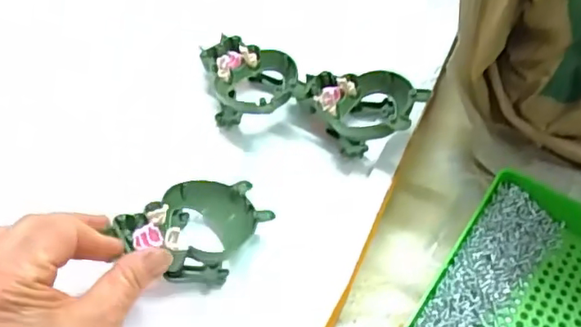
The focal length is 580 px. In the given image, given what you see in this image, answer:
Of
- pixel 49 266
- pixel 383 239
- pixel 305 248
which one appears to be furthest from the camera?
pixel 383 239

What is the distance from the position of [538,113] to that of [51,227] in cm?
33.0

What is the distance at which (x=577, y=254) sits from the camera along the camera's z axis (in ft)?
1.225

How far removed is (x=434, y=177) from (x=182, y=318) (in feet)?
0.672

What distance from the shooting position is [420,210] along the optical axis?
0.412 m

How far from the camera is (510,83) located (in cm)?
41.3

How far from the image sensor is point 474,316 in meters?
0.346

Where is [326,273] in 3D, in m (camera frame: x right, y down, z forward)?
(0.022, 0.067, 0.350)

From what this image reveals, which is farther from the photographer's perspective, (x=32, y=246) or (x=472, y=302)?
(x=472, y=302)

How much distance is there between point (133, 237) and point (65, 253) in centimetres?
5.7

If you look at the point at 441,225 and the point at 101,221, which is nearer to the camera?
the point at 101,221

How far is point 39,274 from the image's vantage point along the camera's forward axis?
0.260 meters

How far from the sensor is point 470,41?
0.382 metres

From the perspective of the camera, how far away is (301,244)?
0.369 metres

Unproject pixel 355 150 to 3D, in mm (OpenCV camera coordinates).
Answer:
(45, -9, 399)

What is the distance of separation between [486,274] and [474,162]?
0.321 feet

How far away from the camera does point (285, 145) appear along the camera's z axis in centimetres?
41.7

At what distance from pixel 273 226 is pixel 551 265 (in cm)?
18.0

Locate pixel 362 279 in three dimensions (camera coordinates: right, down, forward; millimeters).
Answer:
(48, 78, 386)

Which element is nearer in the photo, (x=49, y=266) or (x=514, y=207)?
(x=49, y=266)

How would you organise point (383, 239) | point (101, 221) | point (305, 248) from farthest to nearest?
point (383, 239)
point (305, 248)
point (101, 221)

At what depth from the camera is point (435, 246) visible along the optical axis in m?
0.395

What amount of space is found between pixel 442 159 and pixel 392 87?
71mm
